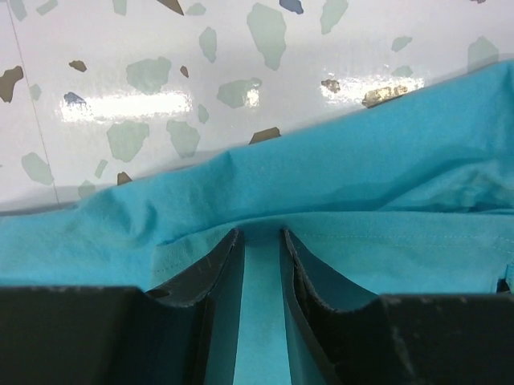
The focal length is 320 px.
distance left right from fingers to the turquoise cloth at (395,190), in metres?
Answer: right by 0.064
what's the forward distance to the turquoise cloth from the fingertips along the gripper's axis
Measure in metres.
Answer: 0.016
